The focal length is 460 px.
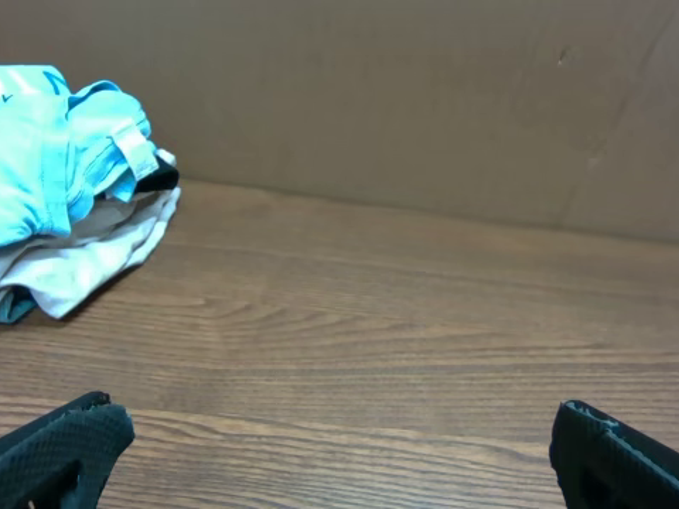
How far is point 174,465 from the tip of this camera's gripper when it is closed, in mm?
208

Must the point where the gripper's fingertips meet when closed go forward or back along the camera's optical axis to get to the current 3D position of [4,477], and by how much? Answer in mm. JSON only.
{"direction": "back", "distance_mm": 31}

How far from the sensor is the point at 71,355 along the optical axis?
0.317m

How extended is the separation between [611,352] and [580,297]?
0.090m

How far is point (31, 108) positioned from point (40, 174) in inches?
2.81

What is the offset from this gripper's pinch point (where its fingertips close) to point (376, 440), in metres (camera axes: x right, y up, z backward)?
(0.026, -0.086, -0.201)

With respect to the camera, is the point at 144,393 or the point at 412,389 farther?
the point at 412,389

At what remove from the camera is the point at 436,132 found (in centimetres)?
56.8

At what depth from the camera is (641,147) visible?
58.3 cm

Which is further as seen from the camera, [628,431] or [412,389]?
[412,389]

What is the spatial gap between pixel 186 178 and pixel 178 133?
61 mm

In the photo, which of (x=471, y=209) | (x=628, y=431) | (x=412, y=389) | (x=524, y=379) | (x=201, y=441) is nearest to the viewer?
(x=628, y=431)

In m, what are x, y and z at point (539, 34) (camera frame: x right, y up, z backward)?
(0.220, 0.241, -0.502)

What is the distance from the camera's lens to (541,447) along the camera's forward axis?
0.311 meters

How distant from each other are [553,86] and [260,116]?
348mm

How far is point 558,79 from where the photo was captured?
1.744 ft

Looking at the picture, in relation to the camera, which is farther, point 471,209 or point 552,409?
point 471,209

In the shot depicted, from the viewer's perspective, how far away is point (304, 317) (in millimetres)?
394

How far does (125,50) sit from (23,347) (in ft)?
1.170

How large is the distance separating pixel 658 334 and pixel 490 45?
0.350 metres

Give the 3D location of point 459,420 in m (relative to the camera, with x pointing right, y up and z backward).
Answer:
(0.084, -0.116, -0.321)

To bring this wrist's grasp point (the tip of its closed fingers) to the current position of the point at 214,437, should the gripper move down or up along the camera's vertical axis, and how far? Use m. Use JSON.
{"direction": "down", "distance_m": 0.078}

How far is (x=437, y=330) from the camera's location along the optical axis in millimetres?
407

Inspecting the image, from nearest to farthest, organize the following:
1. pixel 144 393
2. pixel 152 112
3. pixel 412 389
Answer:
pixel 144 393
pixel 412 389
pixel 152 112

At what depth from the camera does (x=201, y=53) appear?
0.516 meters

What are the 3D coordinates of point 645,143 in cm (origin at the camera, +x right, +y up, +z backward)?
(38.8, 14.1, -58.0)

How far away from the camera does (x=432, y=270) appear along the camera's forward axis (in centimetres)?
49.5
